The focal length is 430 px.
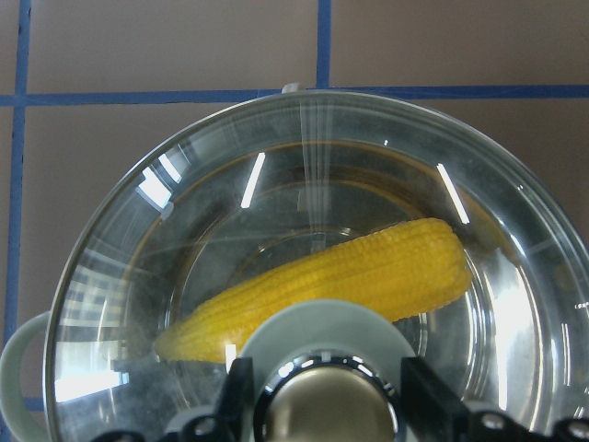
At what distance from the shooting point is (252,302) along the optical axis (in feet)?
0.769

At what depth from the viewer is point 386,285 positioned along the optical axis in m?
0.219

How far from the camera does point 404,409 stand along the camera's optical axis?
14.3cm

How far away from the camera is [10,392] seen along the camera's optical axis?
0.203 meters

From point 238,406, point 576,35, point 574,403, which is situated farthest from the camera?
point 576,35

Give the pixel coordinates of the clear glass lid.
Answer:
(185,231)

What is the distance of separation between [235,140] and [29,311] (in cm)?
24.3

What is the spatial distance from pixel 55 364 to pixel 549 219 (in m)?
0.228

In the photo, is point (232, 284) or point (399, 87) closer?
point (232, 284)

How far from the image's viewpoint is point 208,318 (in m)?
0.239

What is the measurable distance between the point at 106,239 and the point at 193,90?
0.554 ft

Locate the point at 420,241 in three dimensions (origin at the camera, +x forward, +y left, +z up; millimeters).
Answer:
(225, -63, -12)

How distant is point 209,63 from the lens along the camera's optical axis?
1.086 ft

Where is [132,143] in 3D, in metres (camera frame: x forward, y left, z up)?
(0.331, 0.131, 0.058)

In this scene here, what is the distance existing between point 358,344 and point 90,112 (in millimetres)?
290

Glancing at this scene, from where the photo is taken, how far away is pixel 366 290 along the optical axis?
220 millimetres

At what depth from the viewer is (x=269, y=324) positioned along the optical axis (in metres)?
0.163

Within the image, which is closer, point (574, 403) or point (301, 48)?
point (574, 403)
